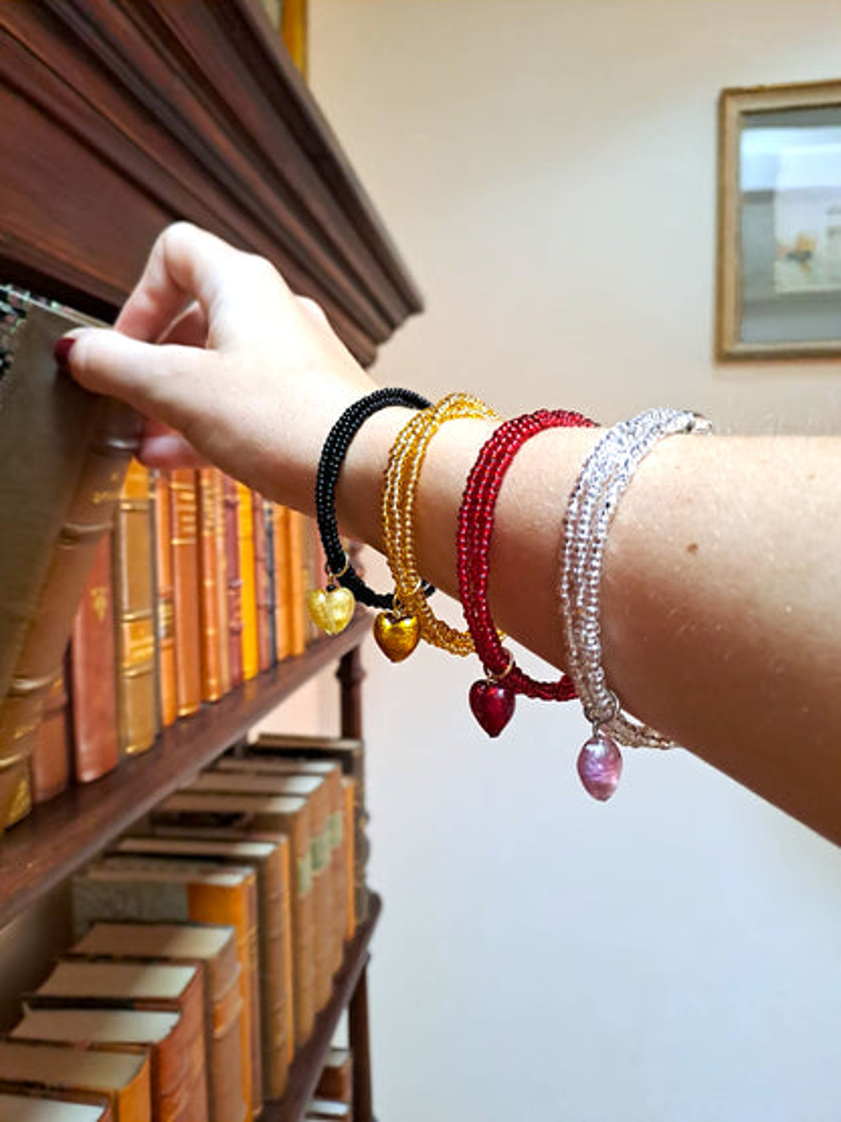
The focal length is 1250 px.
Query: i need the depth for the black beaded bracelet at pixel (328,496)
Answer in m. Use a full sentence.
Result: From where the picture was taken, the black beaded bracelet at pixel (328,496) is about 0.368 meters away.
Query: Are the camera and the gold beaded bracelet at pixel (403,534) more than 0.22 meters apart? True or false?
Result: True
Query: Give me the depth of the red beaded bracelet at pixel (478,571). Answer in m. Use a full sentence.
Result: In camera coordinates, the red beaded bracelet at pixel (478,571) has a depth of 0.341 meters.
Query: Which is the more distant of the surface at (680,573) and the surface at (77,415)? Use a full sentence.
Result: Ranking the surface at (680,573) and the surface at (77,415) by depth, the farther comes out as the surface at (77,415).
